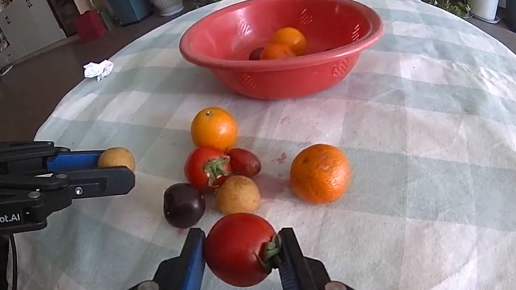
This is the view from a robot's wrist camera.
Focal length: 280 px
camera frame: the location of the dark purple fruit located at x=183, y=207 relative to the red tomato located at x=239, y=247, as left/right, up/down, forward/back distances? Left by 35 millimetres, up by 5 millimetres, forward by 66 millimetres
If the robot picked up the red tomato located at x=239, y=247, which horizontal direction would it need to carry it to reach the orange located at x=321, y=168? Right
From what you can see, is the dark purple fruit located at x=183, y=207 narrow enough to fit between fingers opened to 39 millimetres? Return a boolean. True
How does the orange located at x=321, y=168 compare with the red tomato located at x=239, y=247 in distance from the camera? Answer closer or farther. Farther
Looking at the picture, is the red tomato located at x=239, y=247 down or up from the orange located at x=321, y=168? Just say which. Down
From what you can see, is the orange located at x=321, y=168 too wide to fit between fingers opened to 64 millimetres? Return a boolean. False
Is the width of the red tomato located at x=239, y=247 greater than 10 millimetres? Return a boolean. True
